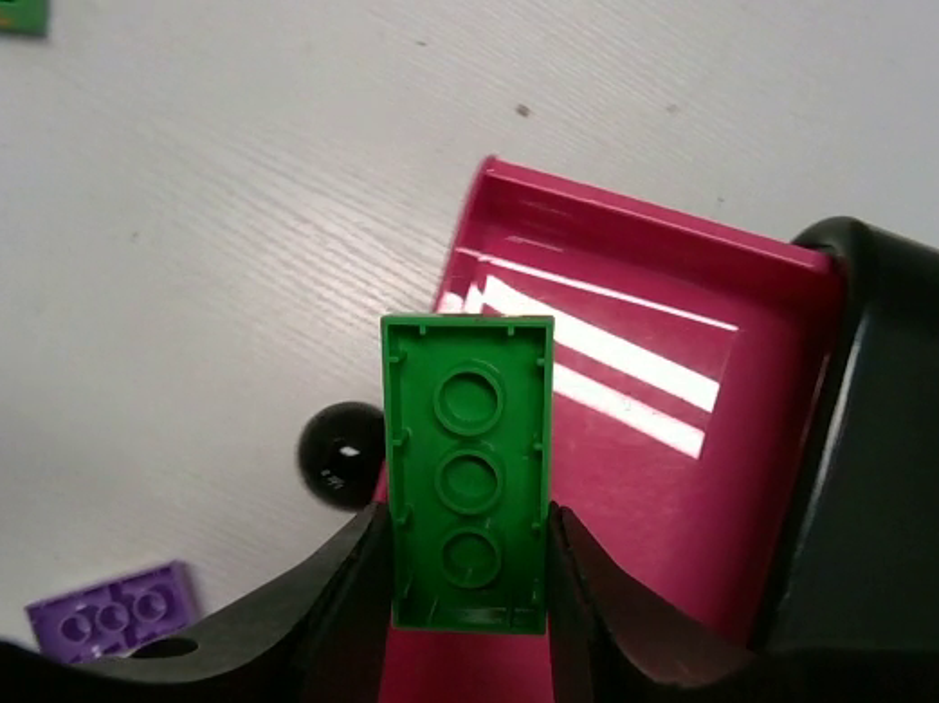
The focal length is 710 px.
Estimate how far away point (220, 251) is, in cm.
32.0
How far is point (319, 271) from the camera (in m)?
0.325
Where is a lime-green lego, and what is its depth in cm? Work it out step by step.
Pixel: (467, 377)
Opposite edges: (467, 316), (467, 629)
Size in pixels = 629 - 316 = 313 px
Actual size ≈ 6.1 cm
Distance from the camera = focal length * actual size / size in pixels = 710 * 6.1 / 313 = 13.8 cm
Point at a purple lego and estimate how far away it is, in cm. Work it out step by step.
Pixel: (114, 617)
Opposite edges: (38, 640), (192, 595)
Size in pixels = sqrt((192 - 38)^2 + (640 - 595)^2) = 160 px
Actual size ≈ 6.6 cm
Distance from the camera = focal length * actual size / size in pixels = 710 * 6.6 / 160 = 29.3 cm
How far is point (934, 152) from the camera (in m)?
0.359
